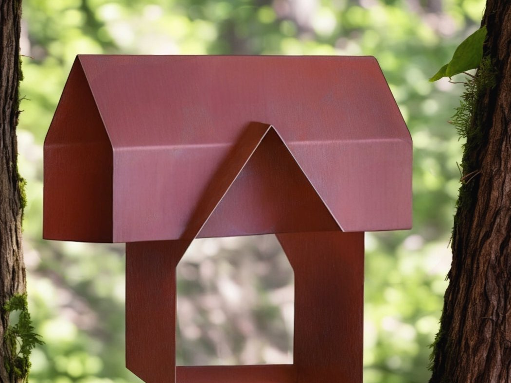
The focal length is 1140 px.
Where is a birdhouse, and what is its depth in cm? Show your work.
Location: (233, 185)
Edges: (69, 78), (363, 292)
Size in pixels = sqrt((363 - 69)**2 + (292 - 78)**2) = 364 px
Actual size ~ 26.1 cm
Distance from the camera = focal length * actual size / size in pixels = 1140 * 26.1 / 364 = 81.7 cm
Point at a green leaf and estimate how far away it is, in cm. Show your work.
Location: (465, 56)
Edges: (431, 82), (486, 31)
Size in pixels = sqrt((486 - 431)**2 + (82 - 31)**2) = 75 px
Actual size ~ 5.5 cm
Distance from the camera = focal length * actual size / size in pixels = 1140 * 5.5 / 75 = 83.6 cm
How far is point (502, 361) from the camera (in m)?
0.811
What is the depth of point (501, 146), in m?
0.823
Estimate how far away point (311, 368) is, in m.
0.923
